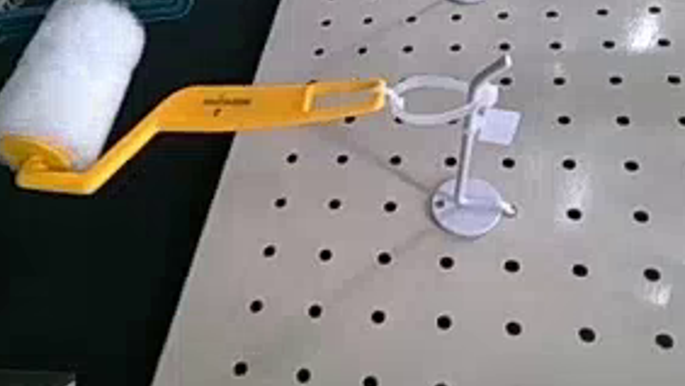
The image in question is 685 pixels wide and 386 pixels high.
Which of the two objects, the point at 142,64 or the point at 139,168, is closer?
the point at 139,168

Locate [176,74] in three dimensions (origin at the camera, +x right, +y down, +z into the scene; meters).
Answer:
(-0.122, -0.087, 0.379)

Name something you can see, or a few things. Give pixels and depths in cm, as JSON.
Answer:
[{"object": "roller", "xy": [180, 108], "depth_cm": 21.1}, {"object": "hook", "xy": [465, 166], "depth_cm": 22.4}]

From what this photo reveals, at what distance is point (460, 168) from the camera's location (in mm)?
229

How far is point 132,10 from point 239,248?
0.129 meters

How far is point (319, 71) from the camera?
12.99 inches

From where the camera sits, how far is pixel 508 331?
0.227 meters

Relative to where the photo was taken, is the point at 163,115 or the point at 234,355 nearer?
the point at 163,115

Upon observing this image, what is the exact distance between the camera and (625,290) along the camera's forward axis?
8.85 inches

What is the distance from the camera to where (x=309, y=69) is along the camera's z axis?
1.090ft

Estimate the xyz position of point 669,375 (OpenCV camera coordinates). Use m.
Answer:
(0.126, 0.070, 0.205)

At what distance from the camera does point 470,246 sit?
0.810 ft

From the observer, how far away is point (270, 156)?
297mm

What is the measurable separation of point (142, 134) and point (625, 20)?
11.07 inches

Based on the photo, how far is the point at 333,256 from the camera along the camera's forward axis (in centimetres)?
25.5

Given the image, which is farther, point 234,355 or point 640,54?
point 640,54

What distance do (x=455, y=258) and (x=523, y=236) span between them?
0.109ft

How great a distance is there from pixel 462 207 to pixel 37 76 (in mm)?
192
